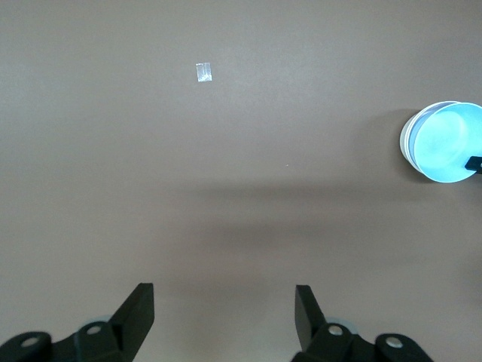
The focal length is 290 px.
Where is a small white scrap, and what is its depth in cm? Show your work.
Pixel: (204, 72)
Edges: (202, 62), (205, 81)
Apparent span = sqrt((205 - 202)^2 + (81 - 62)^2) = 19 px
True span: about 3.1 cm
Distance from the camera = focal length * true span / apparent span = 290 * 3.1 / 19 = 47.3 cm
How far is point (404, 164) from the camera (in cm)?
51.2
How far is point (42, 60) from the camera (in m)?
0.518
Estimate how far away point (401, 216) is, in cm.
53.3
